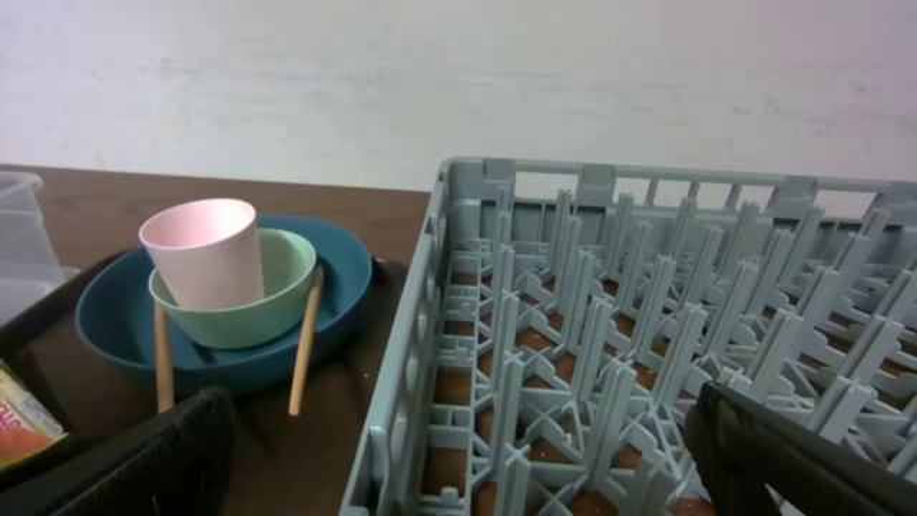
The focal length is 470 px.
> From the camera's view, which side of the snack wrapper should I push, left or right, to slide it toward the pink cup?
Left.
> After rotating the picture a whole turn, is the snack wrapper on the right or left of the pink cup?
Left.
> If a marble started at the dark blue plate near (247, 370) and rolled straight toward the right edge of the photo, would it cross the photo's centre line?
Yes.
